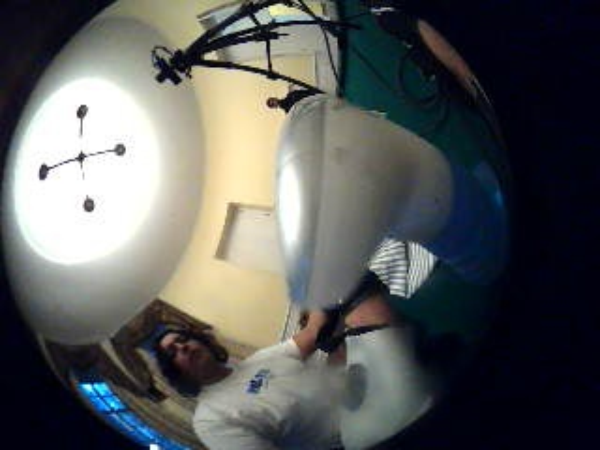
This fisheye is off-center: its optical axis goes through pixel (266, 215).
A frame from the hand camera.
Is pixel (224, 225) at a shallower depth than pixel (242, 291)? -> nope
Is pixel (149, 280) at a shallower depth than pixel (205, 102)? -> yep
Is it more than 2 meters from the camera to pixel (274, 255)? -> yep
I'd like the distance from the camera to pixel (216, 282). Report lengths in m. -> 3.00 meters
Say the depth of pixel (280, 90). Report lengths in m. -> 3.23 meters
